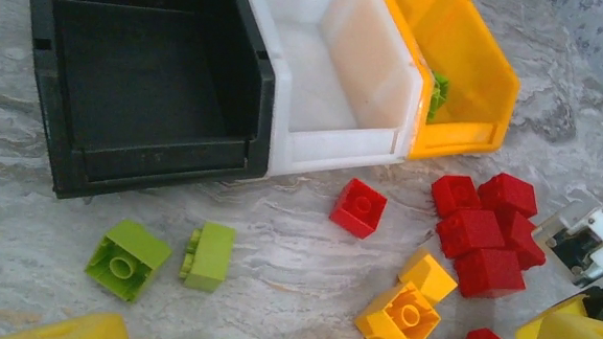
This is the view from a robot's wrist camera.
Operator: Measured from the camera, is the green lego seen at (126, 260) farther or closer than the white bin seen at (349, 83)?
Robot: closer
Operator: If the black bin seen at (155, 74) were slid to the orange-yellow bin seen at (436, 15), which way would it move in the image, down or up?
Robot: up
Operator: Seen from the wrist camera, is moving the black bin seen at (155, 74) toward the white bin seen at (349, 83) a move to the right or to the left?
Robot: right
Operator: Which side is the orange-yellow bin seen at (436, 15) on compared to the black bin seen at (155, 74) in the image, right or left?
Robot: right
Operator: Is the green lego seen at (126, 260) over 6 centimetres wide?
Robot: no
